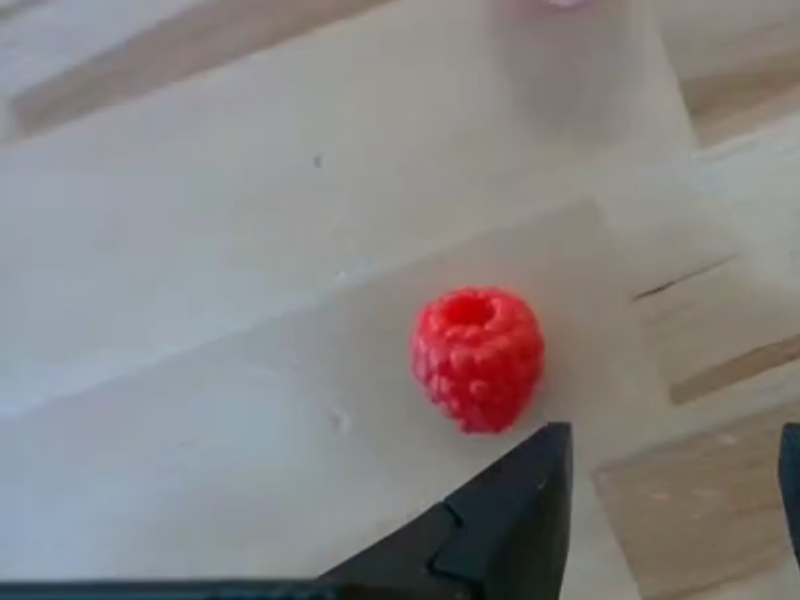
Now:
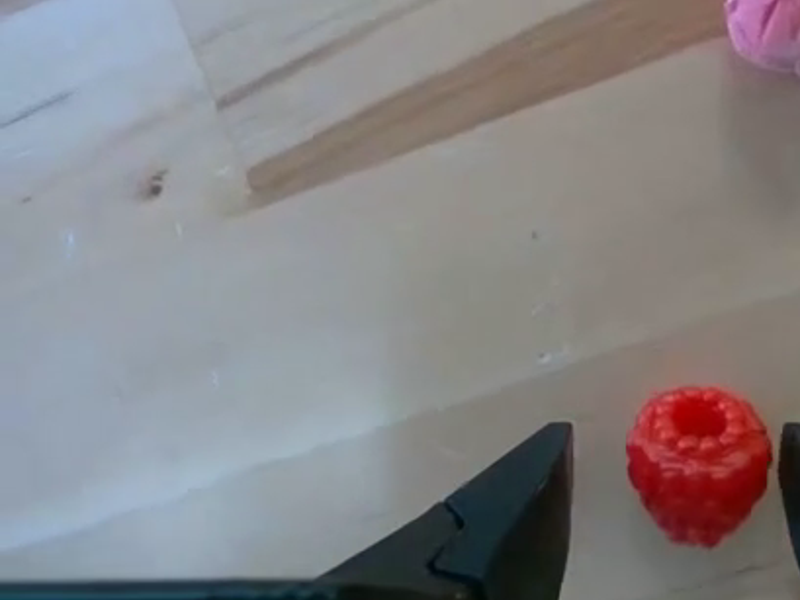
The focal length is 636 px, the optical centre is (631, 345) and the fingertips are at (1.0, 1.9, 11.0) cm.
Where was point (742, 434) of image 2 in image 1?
[509, 323]
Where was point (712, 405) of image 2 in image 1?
[485, 302]
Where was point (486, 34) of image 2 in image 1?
out of view
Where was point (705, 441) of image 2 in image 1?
[471, 328]
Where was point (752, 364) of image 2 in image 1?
[535, 271]
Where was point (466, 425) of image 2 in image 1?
[273, 342]
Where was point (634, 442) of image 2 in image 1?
[415, 340]
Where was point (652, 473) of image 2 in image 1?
[426, 364]
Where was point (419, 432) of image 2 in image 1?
[227, 352]
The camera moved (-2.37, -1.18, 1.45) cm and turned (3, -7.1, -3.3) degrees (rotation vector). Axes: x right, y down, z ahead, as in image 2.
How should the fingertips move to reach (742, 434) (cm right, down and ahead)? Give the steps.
Match in image 1: (509, 323)
Lens distortion: small
Without the rotation = (509, 323) rotated by (-3, 7.1, 3.3) degrees = (590, 352)
Disparity in x = 590 - 742 = -152 px
Pixels from centre = 590 - 631 = -41 px
Depth = (focal length * move right - pixels from centre * move ahead) / disparity = (636 * (-2.37) - (-41) * 1.45) / (-152) = (-1507.32 - (-59.45)) / (-152) = -1447.87 / (-152) = 9.5 cm
Right of the camera = (x - centre x) * depth / focal length = (742 - 631) * 9.5 / 636 = 1.7 cm
Down from the camera = (y - centre y) * depth / focal length = (434 - 345) * 9.5 / 636 = 1.3 cm
From the fingertips = (right, down, depth) - fingertips = (1.7, 1.3, 9.5) - (1.0, 1.9, 11.0) = (0.7, -0.6, -1.5) cm
Between the fingers? maybe
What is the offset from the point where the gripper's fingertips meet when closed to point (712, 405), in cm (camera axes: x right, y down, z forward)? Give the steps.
Match in image 1: (485, 302)
Lens distortion: small
Without the rotation = (485, 302) rotated by (-3, 7.1, 3.3) degrees = (568, 330)
Disparity in x = 568 - 712 = -144 px
Pixels from centre = 568 - 631 = -63 px
Depth = (focal length * move right - pixels from centre * move ahead) / disparity = (636 * (-2.37) - (-63) * 1.45) / (-144) = (-1507.32 - (-91.35)) / (-144) = -1415.97 / (-144) = 9.8 cm
Right of the camera = (x - centre x) * depth / focal length = (712 - 631) * 9.8 / 636 = 1.2 cm
Down from the camera = (y - centre y) * depth / focal length = (405 - 345) * 9.8 / 636 = 0.9 cm
From the fingertips = (right, down, depth) - fingertips = (1.2, 0.9, 9.8) - (1.0, 1.9, 11.0) = (0.2, -1.0, -1.2) cm
Between the fingers? maybe
